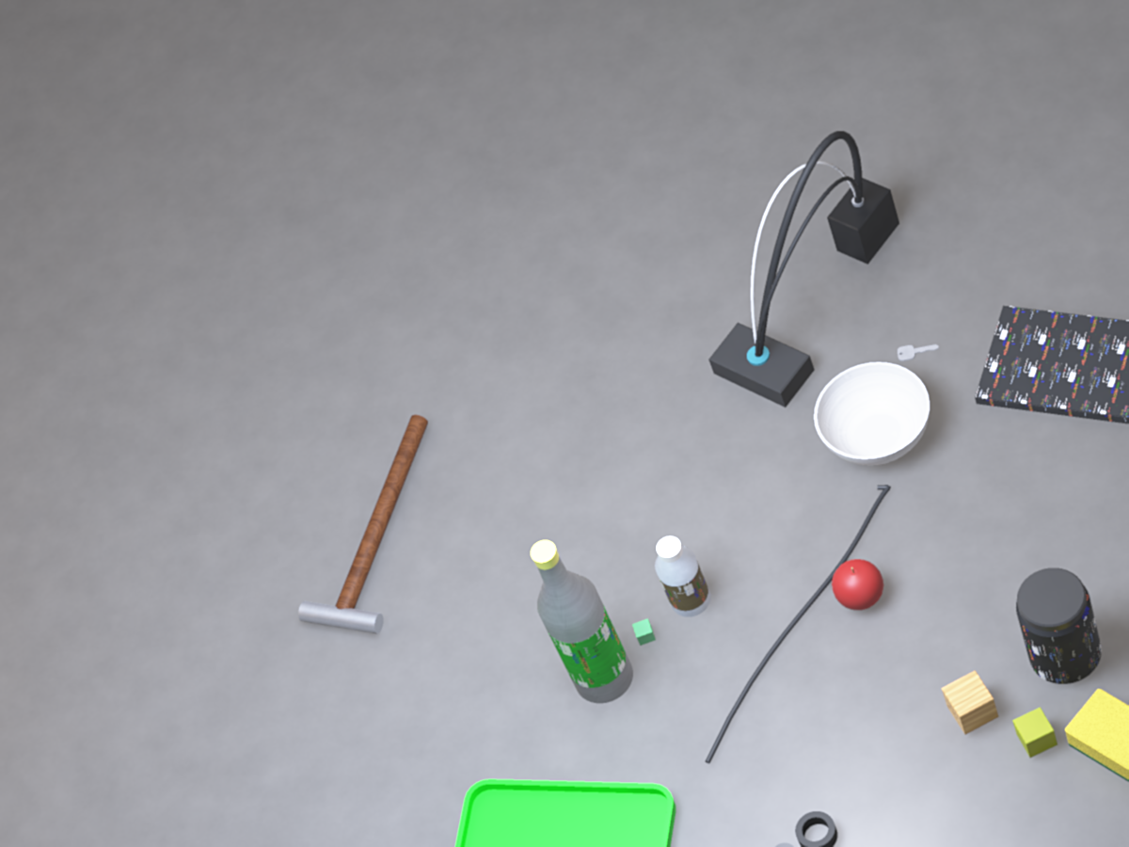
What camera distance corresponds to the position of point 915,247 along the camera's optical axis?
4316 millimetres

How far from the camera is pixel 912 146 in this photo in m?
4.416

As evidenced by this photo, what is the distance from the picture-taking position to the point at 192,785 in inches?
162.37

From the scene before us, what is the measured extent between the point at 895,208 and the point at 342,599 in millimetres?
902

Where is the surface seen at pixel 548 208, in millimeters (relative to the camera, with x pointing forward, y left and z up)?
(4516, 22, 300)

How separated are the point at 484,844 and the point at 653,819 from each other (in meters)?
0.213

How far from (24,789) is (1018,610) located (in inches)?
51.68

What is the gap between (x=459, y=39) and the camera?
4.741 metres

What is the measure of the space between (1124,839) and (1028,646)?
0.845ft

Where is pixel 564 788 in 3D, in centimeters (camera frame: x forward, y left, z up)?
(397.0, 0.1, -44.8)

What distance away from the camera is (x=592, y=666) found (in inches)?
156.18

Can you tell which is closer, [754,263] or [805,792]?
[805,792]

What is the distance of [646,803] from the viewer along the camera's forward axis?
3940mm

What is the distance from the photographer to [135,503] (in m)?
4.406

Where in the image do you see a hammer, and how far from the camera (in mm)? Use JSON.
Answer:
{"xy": [369, 545], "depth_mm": 4237}

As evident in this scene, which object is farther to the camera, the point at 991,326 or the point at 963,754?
the point at 991,326

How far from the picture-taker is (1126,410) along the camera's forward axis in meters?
4.070

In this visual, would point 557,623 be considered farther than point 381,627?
No
